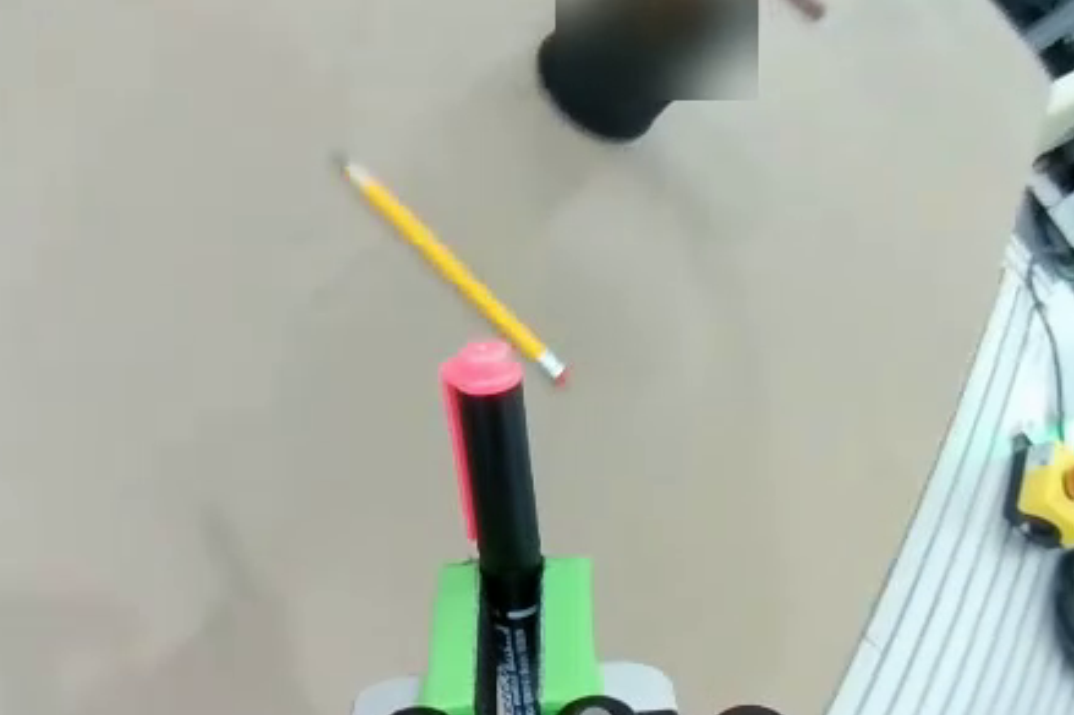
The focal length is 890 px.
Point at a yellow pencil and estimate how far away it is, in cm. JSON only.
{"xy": [385, 202], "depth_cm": 42.9}
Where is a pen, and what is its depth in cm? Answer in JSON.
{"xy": [483, 375], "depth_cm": 13.0}
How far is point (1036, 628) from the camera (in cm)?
74.0
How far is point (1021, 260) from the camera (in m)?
0.891
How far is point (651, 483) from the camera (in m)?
0.449
